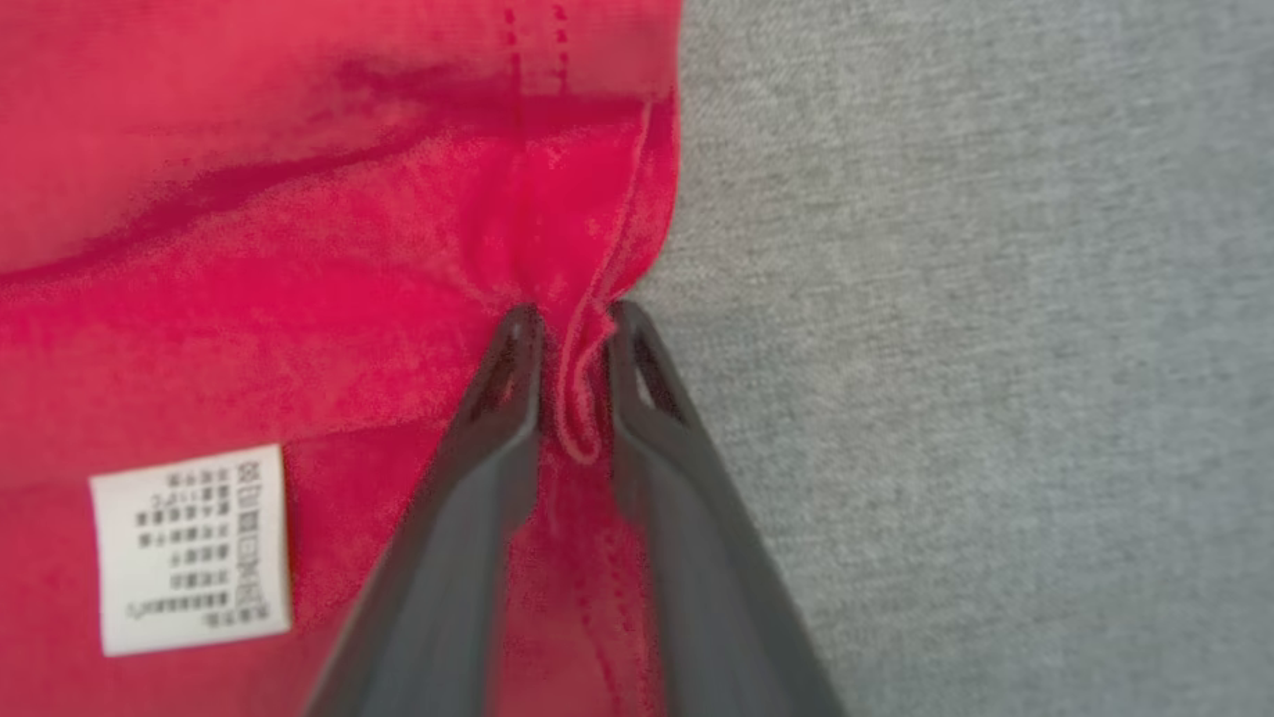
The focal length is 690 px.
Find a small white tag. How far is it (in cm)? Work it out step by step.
Position in the image: (193, 537)
Edge pixels: (99, 562), (286, 539)
Size in pixels = sqrt((286 - 99)^2 + (562 - 539)^2) = 188 px
Real size ≈ 2.6 cm
Depth = focal length * real size / size in pixels = 690 * 2.6 / 188 = 9.5 cm
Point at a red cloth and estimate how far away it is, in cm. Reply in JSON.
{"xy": [132, 180], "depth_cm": 8.5}
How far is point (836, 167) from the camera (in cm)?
9.7
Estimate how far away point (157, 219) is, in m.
0.089
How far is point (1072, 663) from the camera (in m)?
0.102
